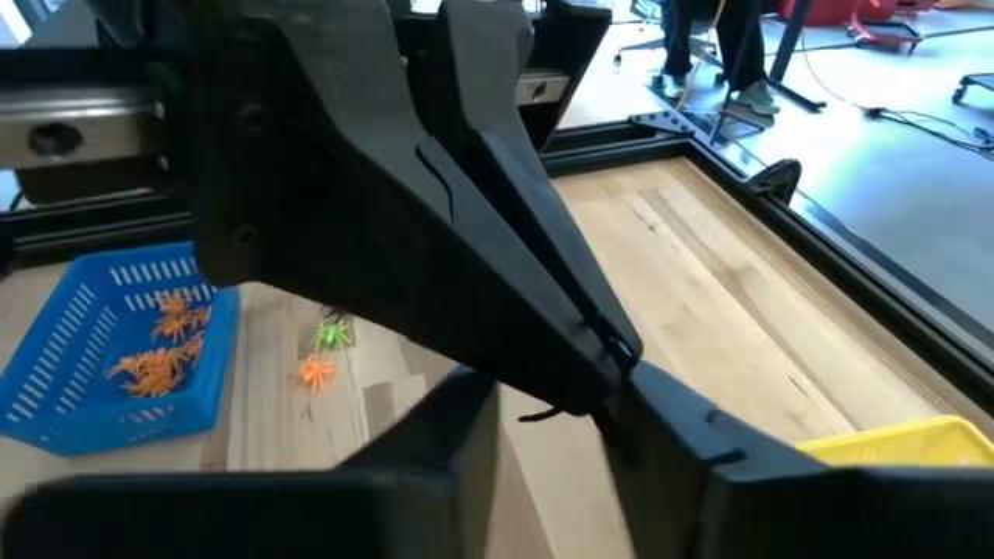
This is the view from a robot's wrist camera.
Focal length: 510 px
### lateral delta fingertips to the orange trinket at <319, 373>
[millimeters] A rough figure will do.
Maybe 149 mm left.

### What forward distance along the approach axis separates the fingertips from the green trinket at <333, 329>? [millimeters] A rough figure will do.
Around 262 mm to go.

### Would you say the green trinket at <333, 329> is left or right of the gripper?
Left, as far as I can tell.

### how far in front of the tool tip is the orange trinket at <319, 373>, along the approach
[millimeters] A rough figure will do.
223 mm more.

### How much higher or lower than the tool line is the orange trinket at <319, 373>, as seen by the wrist camera? [millimeters] A rough figure will do.
Estimate: 136 mm down.

